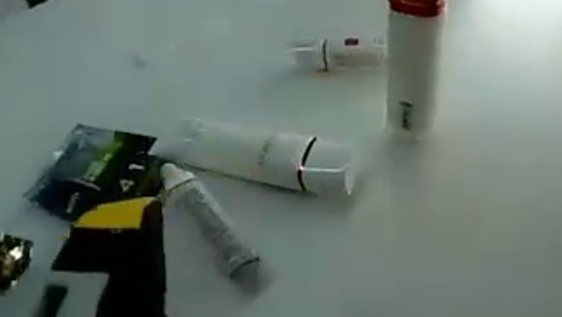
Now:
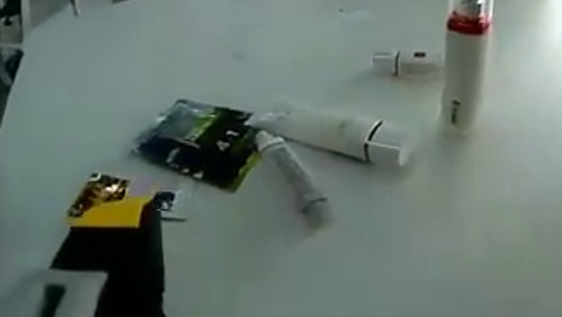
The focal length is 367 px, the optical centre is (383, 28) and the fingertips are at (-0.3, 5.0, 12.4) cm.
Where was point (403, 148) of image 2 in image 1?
[349, 172]
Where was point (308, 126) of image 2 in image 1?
[224, 151]
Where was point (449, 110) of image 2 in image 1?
[398, 113]
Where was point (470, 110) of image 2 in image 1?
[425, 111]
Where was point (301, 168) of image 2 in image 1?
[219, 215]
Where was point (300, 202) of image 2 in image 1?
[226, 265]
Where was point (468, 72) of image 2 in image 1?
[421, 65]
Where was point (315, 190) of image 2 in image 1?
[242, 246]
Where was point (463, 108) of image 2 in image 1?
[417, 110]
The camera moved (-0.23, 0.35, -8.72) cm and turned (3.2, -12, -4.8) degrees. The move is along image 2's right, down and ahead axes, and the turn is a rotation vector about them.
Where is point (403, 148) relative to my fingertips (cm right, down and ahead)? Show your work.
Match in image 1: (349, 172)
Lens distortion: small
Without the rotation = (349, 172) rotated by (-3.2, 12, 4.8) degrees = (413, 196)
Shift in y = 196 - 148 = 48 px
Pixels from centre = 196 - 28 = 168 px
Depth = (focal length × move down - pixels from centre × move ahead) / shift = (367 × 0.35 - 168 × (-8.72)) / 48 = (128.45 - (-1464.96)) / 48 = 1593.41 / 48 = 33.2 cm
Right of the camera ≈ 1.9 cm
Down from the camera ≈ 11.3 cm
Offset = (right, down, depth) - fingertips = (1.9, 11.3, 33.2) - (-0.3, 5.0, 12.4) = (2.2, 6.3, 20.8) cm
If I closed now, would that point be between the fingertips? no
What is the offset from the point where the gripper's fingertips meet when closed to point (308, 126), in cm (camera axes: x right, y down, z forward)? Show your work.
Match in image 1: (224, 151)
Lens distortion: too large to triangulate
Depth by eye ≈ 36.6 cm
Right of the camera ≈ -7.7 cm
Down from the camera ≈ 10.2 cm
Offset = (right, down, depth) - fingertips = (-7.7, 10.2, 36.6) - (-0.3, 5.0, 12.4) = (-7.4, 5.2, 24.2) cm
If I closed now, would that point be between the fingertips? no
